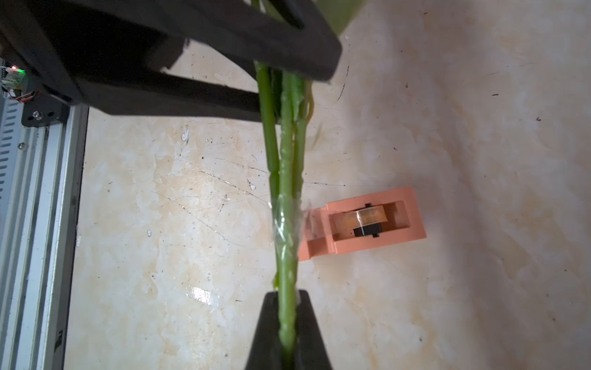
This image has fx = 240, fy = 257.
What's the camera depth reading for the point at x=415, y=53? The depth of the point at x=415, y=53 is 0.306 meters.
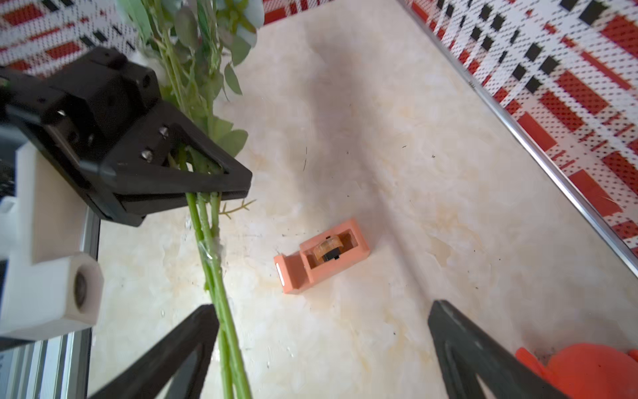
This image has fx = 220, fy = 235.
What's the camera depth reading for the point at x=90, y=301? The depth of the point at x=90, y=301 is 0.119 meters.
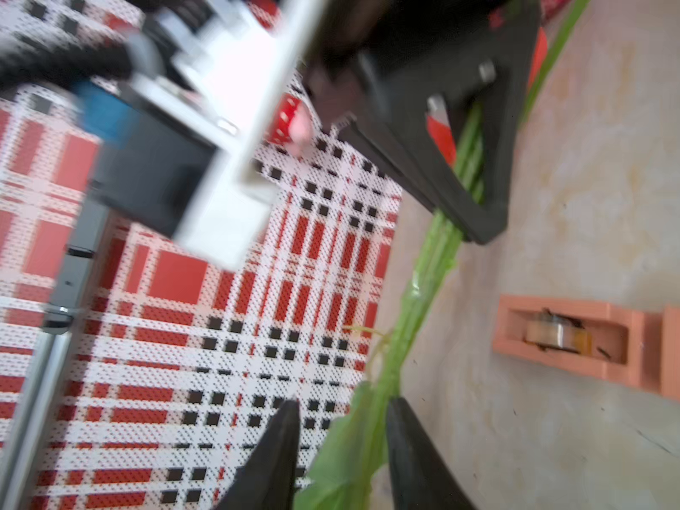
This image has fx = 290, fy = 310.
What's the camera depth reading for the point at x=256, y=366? The depth of the point at x=256, y=366 is 0.498 meters.
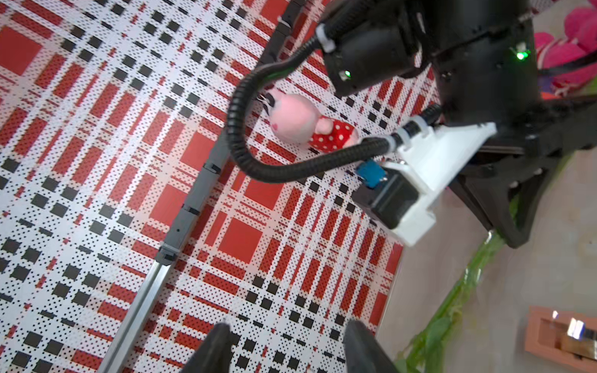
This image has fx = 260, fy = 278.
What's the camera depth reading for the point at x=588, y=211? The depth of the point at x=588, y=211 is 0.323 meters.
